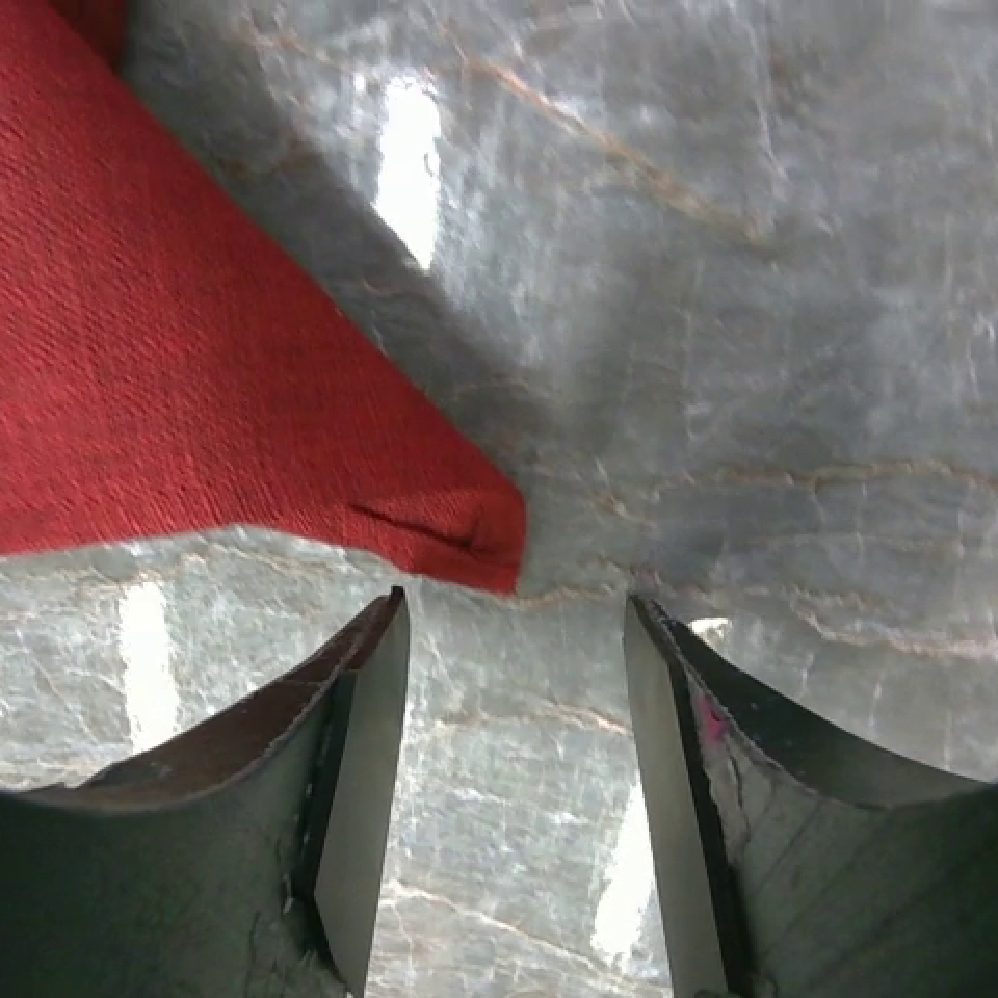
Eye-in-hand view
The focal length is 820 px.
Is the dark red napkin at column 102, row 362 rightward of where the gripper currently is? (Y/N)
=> N
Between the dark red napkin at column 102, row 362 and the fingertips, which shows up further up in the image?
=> the dark red napkin at column 102, row 362
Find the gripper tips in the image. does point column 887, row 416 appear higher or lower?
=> higher
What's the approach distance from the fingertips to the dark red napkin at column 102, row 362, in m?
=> 0.012 m
